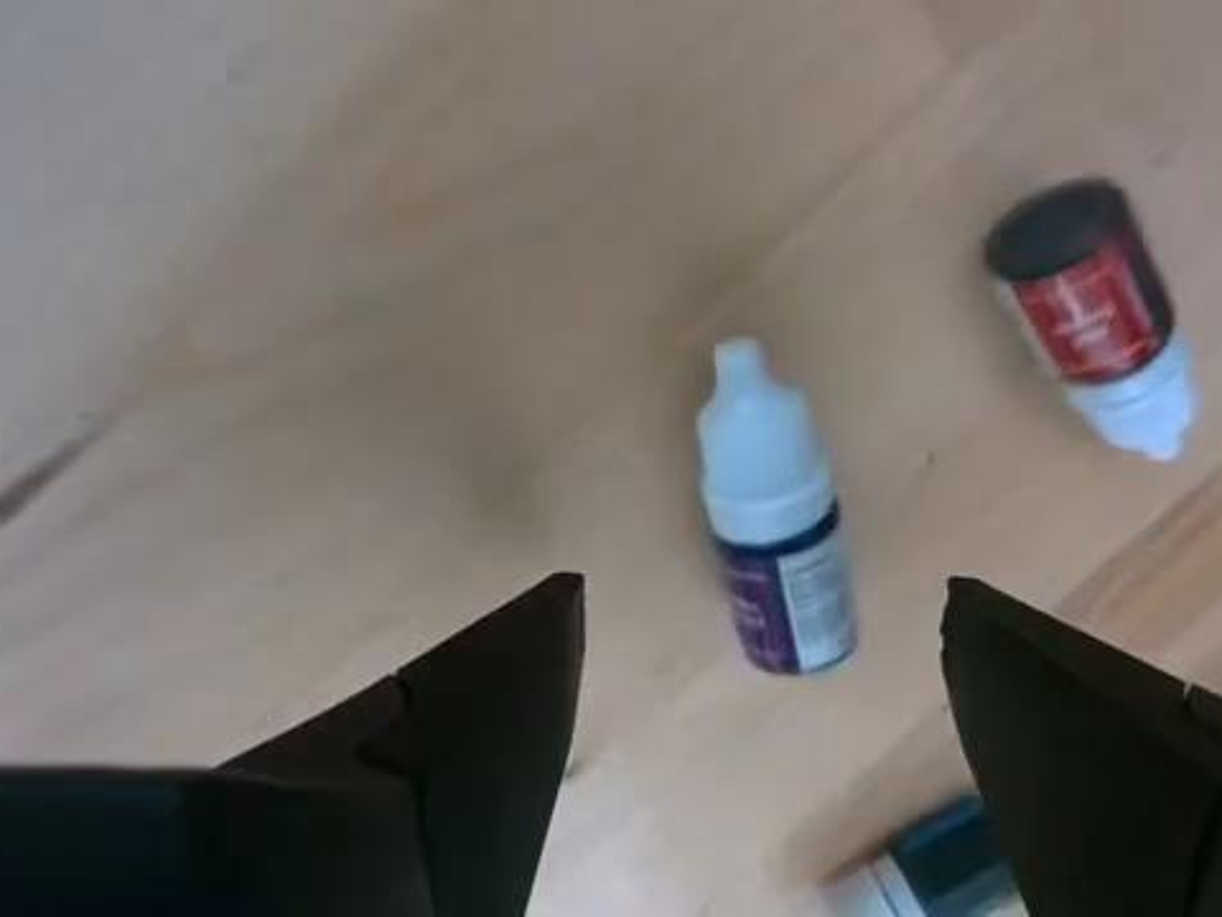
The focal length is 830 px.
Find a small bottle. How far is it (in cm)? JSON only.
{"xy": [767, 482], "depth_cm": 11.1}
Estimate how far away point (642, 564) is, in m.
0.13
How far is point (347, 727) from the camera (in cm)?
6.5
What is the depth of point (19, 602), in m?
0.10
